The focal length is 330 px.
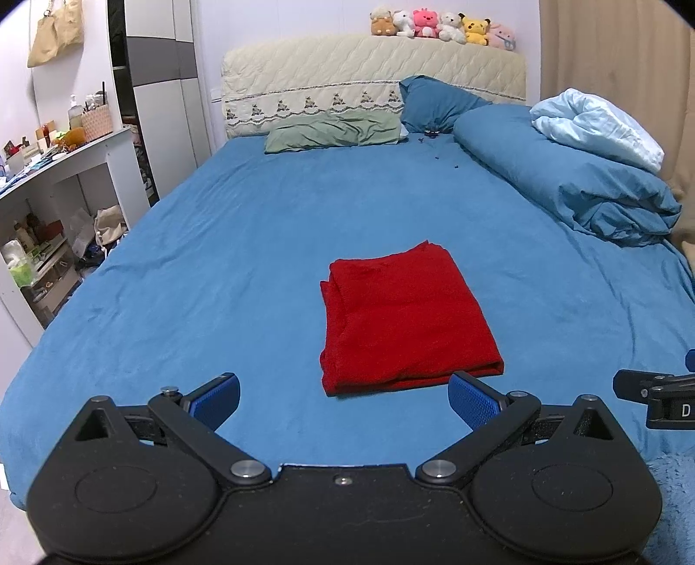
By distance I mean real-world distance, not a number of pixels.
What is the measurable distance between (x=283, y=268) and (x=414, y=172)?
2.071 ft

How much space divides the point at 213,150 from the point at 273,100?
483 mm

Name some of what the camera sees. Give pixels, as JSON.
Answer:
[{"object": "red garment", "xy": [404, 317]}]

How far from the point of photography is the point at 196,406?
10.0 cm

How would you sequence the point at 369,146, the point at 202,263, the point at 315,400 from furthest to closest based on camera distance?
the point at 369,146, the point at 202,263, the point at 315,400

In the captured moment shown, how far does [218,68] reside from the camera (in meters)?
1.430

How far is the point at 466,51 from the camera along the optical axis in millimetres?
1322

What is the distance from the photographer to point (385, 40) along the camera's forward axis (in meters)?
1.322

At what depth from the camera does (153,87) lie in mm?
1043

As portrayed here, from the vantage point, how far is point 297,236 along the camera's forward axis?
656 millimetres

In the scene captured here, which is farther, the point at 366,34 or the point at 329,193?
the point at 366,34

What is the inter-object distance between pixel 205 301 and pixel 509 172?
2.883 feet

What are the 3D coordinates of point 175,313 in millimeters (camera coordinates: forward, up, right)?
(493, -16, -290)

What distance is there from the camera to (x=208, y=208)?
32.59 inches

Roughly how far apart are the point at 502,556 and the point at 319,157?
128.9 cm

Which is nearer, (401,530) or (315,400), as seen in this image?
(401,530)

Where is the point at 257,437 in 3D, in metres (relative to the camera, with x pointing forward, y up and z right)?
(0.292, -0.133, -0.088)

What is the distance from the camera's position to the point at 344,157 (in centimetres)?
113.0
